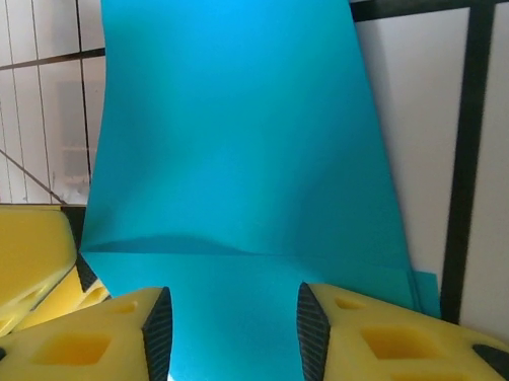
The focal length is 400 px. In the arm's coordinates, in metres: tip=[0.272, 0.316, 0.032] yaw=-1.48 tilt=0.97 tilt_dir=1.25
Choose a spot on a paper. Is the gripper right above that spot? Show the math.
Paper: pixel (237, 113)
Where the gripper would land: (286, 286)
Gap right in the image ≈ -0.018 m
Gap up in the image ≈ 0.044 m
Image right, in the arm's axes = (cos(yaw), sin(yaw)) = (cos(-1.48), sin(-1.48)) = (0.091, -0.996)
Image up, in the arm's axes = (-sin(yaw), cos(yaw)) = (0.996, 0.091)
Move = gap right * image right + gap up * image up = -0.018 * (0.091, -0.996) + 0.044 * (0.996, 0.091) = (0.042, 0.022) m
Target = tip + move = (0.272, 0.316) + (0.042, 0.022) = (0.314, 0.338) m
Length of the move = sqrt(0.042^2 + 0.022^2) = 0.047 m
Lined up (within 0.02 m)? 0.047 >= 0.02, so no
